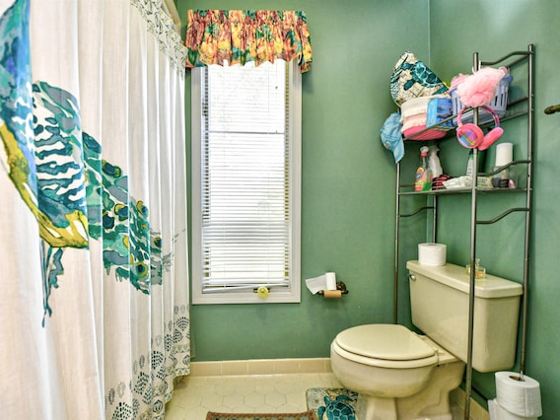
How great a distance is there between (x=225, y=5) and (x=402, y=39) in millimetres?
1158

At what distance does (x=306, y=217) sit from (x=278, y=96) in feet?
2.64

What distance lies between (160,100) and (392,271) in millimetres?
1716

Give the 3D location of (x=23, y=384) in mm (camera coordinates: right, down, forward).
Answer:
(-478, 324, 501)

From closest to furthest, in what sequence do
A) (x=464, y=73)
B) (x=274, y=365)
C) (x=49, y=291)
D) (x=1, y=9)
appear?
(x=1, y=9) < (x=49, y=291) < (x=464, y=73) < (x=274, y=365)

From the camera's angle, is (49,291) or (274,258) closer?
(49,291)

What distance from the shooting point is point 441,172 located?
1.65 meters

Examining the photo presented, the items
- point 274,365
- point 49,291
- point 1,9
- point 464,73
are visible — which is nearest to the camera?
point 1,9

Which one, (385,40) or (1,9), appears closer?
(1,9)

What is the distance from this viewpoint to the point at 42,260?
602 millimetres

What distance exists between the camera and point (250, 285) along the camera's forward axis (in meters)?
1.81

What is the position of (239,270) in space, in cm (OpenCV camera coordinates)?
(-27, 39, 180)

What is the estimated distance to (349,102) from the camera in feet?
5.97

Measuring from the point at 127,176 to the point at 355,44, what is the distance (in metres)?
1.63

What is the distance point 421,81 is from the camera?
1543mm

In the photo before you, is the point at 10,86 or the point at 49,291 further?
the point at 49,291

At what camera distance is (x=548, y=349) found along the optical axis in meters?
1.12

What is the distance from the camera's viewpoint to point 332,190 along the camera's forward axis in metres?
1.84

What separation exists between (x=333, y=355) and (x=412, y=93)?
1447 millimetres

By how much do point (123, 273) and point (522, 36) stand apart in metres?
1.84

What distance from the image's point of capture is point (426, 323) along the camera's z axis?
5.03ft

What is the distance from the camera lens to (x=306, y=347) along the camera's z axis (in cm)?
184

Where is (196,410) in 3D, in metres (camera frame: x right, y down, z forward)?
(-0.45, 1.09, 1.50)
